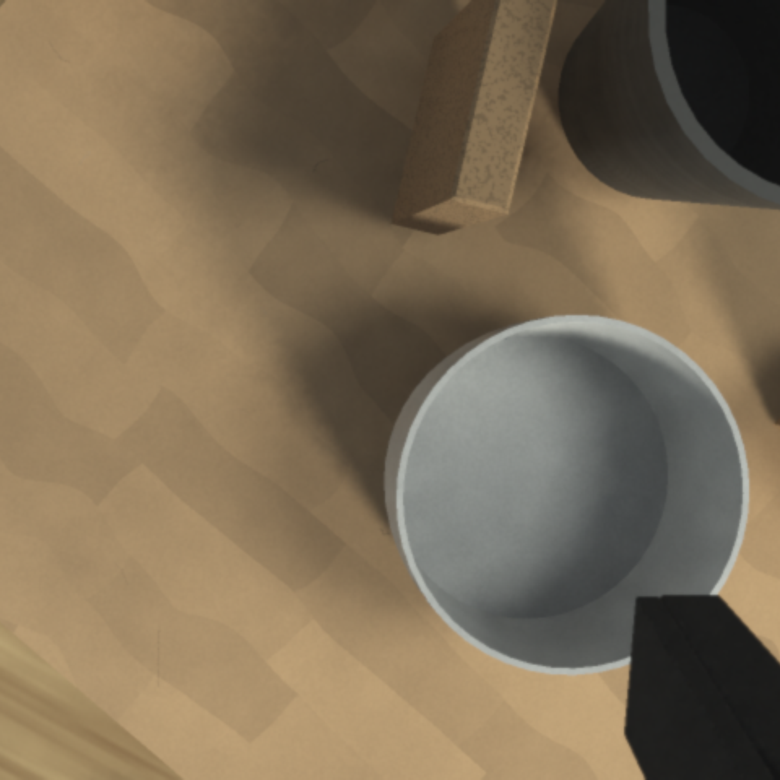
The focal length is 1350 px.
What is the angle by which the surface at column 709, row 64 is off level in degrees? 0
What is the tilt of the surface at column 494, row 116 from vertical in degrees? 90
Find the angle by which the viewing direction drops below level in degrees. 80
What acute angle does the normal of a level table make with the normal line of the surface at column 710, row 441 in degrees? 86
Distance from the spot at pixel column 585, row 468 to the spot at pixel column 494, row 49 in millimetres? 112
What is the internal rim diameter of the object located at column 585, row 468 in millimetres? 74
